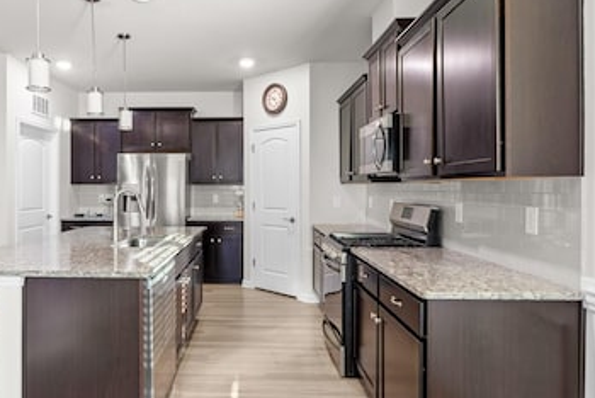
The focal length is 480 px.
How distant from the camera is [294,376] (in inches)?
129

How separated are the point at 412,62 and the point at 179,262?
76.4 inches

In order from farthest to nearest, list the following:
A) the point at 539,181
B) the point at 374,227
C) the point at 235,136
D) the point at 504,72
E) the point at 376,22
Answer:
the point at 235,136 → the point at 374,227 → the point at 376,22 → the point at 539,181 → the point at 504,72

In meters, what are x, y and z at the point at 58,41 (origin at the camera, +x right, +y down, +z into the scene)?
(-2.23, -1.46, 4.15)

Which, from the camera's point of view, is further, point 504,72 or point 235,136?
point 235,136

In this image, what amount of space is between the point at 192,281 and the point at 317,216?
188 cm

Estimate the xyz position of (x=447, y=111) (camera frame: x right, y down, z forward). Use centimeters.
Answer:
(68, -41, 234)

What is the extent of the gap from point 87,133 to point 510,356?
19.3 feet

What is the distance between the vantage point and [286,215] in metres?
5.63

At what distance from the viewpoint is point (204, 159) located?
21.0 feet

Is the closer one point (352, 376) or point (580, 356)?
point (580, 356)

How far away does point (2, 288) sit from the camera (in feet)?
6.97

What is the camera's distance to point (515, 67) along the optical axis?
191 cm

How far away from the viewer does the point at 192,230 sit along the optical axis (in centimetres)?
428

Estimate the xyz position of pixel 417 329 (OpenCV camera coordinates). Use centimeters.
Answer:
(46, 52, 202)

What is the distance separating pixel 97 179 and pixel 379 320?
16.4 feet

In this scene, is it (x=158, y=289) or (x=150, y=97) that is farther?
(x=150, y=97)

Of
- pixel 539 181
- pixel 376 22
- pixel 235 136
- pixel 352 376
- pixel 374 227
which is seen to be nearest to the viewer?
pixel 539 181

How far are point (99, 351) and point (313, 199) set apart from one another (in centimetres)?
343

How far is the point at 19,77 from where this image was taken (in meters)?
4.79

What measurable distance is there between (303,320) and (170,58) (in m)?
3.01

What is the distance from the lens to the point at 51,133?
228 inches

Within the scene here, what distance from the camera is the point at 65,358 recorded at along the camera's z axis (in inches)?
85.7
